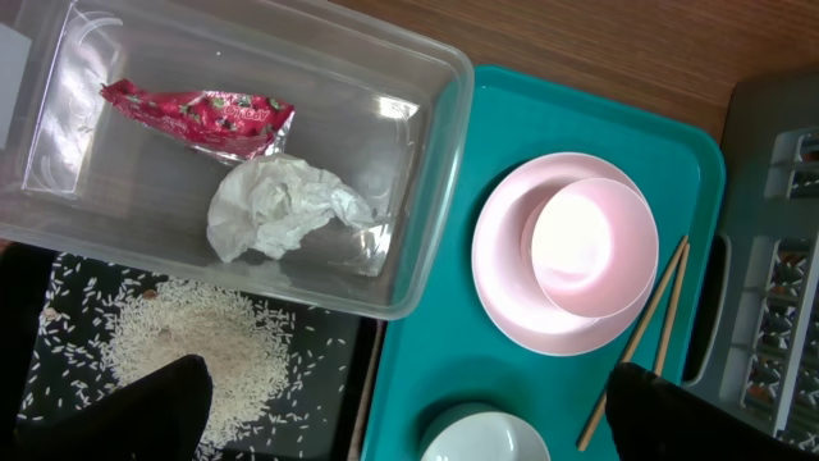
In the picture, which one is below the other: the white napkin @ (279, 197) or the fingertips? The fingertips appear below the white napkin @ (279, 197) in the picture.
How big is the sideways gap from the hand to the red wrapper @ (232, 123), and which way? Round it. 14 cm to the left, more or less.
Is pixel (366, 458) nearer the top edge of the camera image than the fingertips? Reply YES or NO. NO.
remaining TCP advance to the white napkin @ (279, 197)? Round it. Estimated 22 cm.
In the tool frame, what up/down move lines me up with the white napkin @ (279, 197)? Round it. The gripper's vertical error to the white napkin @ (279, 197), expressed in its own frame, is 4 cm down.
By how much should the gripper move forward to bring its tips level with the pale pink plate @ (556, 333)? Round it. The pale pink plate @ (556, 333) is 24 cm ahead.
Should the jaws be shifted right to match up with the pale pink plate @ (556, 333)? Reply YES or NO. YES
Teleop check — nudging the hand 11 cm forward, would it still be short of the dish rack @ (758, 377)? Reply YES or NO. YES
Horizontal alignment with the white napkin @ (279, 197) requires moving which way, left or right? The white napkin @ (279, 197)? left.
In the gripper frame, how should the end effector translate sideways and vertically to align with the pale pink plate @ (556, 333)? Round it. To line the gripper up with the pale pink plate @ (556, 333) in its own frame, it should move 14 cm to the right and 19 cm down.
